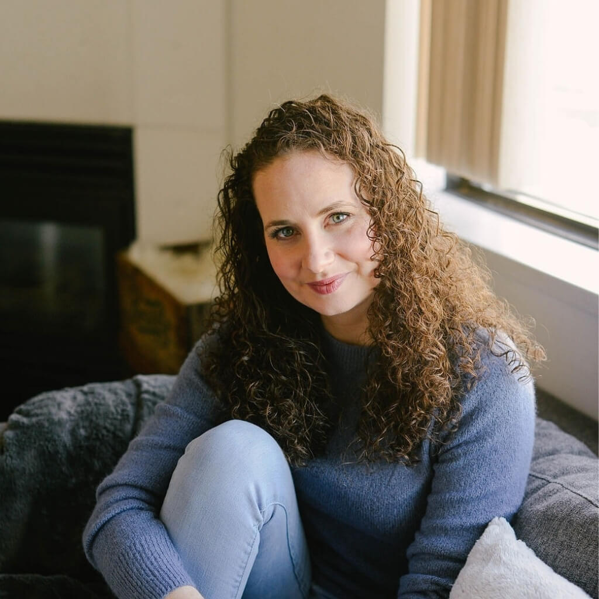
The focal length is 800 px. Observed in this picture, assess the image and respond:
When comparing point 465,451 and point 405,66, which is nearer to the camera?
point 465,451

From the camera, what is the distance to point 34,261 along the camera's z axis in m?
3.14

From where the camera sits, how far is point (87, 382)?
307 centimetres

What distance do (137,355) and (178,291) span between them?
19.7 inches

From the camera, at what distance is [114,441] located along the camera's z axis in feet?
5.11

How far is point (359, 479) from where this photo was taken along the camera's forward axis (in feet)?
4.10

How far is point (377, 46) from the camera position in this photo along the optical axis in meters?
1.92

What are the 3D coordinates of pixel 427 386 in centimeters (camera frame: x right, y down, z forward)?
(18, 13, 116)

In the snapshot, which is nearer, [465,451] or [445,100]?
[465,451]

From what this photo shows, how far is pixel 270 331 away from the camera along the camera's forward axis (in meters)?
1.34

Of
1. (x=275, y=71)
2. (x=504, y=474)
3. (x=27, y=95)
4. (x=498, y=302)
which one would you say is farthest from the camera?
(x=27, y=95)

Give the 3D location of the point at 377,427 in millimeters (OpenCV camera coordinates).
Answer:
(118, 195, 1224)

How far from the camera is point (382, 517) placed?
1240mm

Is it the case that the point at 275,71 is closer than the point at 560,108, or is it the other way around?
the point at 560,108

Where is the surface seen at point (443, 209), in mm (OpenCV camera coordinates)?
(361, -225, 2012)

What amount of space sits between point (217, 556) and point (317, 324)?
40 centimetres

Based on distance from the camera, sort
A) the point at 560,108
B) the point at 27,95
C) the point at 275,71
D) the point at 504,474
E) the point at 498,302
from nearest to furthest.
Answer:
1. the point at 504,474
2. the point at 498,302
3. the point at 560,108
4. the point at 275,71
5. the point at 27,95

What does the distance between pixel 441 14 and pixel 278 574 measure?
129 centimetres

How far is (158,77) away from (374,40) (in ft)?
3.50

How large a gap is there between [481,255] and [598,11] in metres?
0.54

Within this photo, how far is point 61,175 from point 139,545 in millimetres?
2038

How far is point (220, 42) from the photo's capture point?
107 inches

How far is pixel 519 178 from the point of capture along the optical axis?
1.73m
